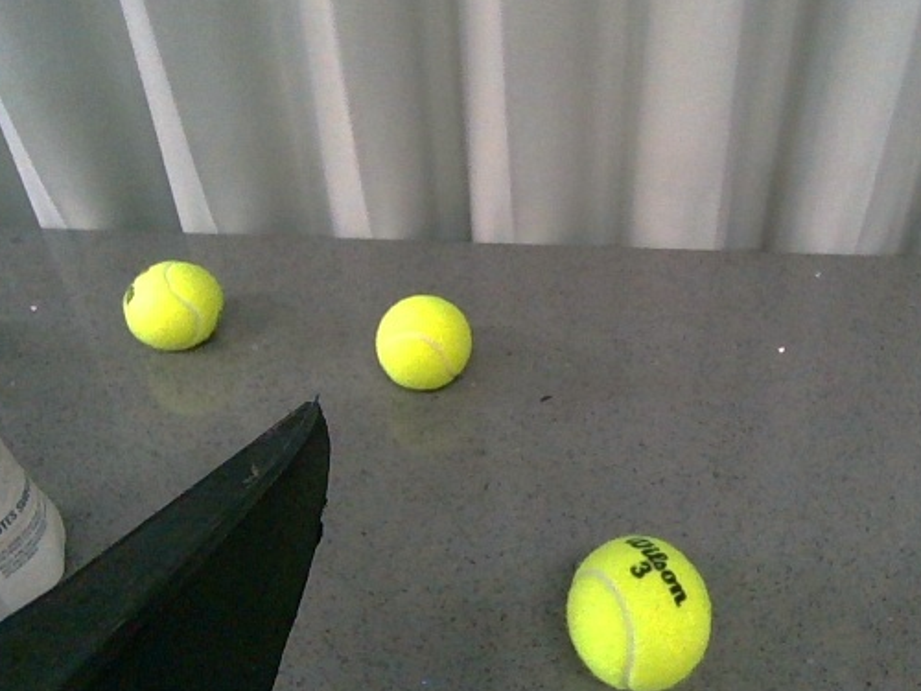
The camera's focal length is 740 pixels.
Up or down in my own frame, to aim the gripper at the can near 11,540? Down
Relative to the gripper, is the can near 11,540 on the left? Yes
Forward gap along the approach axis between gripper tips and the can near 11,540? 15.4 centimeters
